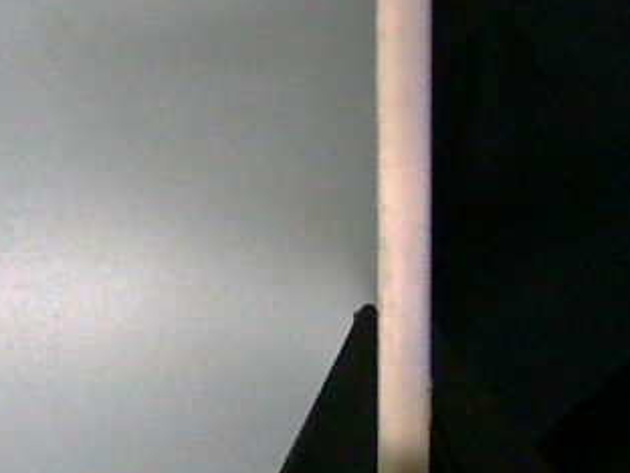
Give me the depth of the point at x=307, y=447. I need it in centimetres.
Approx. 7.3 cm

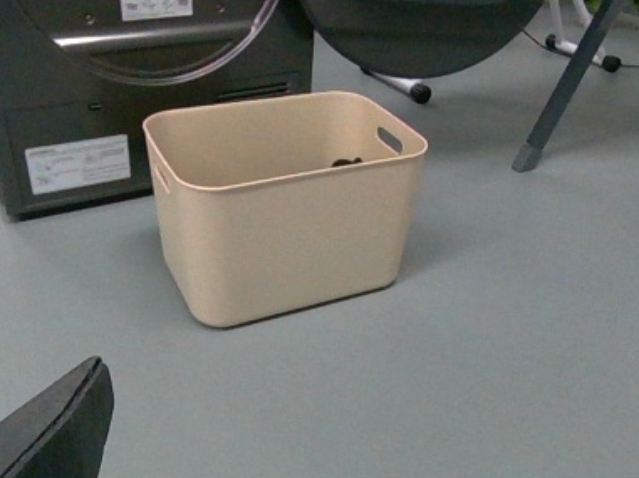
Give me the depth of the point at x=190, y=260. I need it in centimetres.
Approx. 92.3 cm

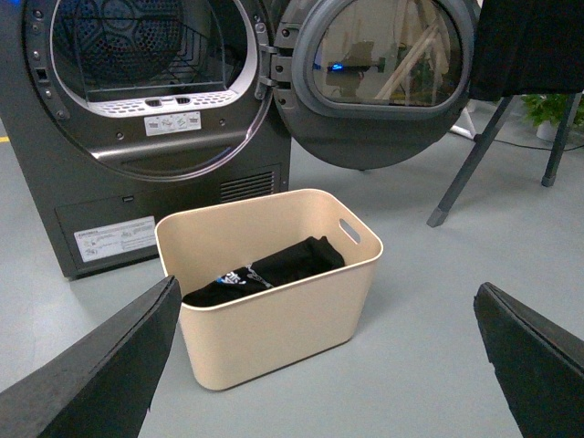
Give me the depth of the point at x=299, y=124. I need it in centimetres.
Approx. 88.2 cm

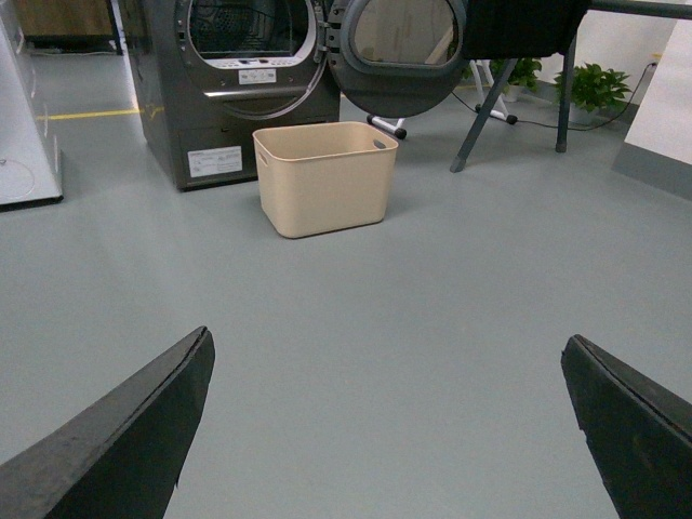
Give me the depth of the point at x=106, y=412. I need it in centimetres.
Approx. 7.1 cm

